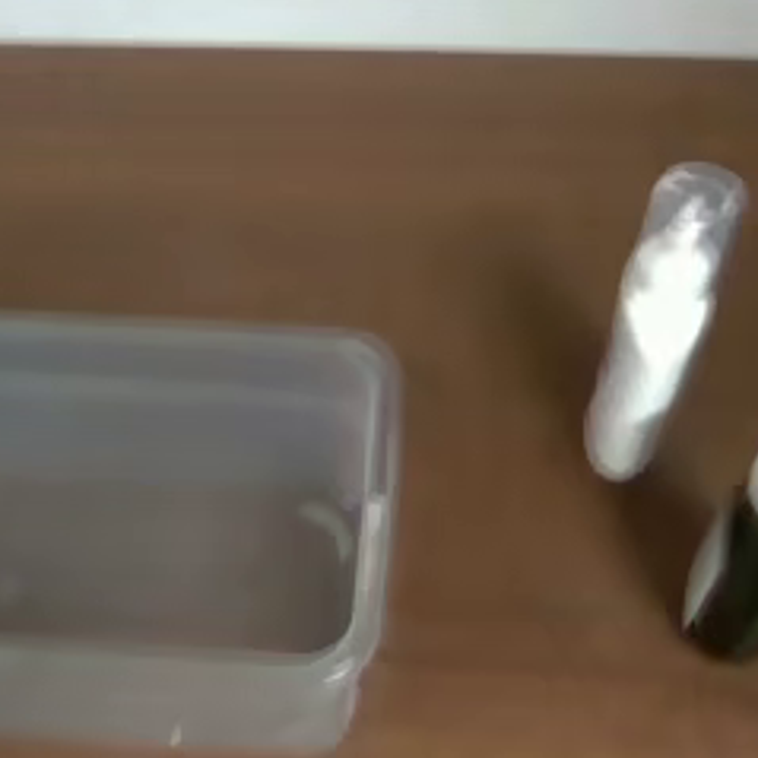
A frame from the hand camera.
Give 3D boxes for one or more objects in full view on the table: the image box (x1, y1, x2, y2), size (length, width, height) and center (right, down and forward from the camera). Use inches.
clear plastic bottle: [587, 162, 745, 482]; [2.1, 1.3, 5.5]; [4.3, -0.5, 16.5] in

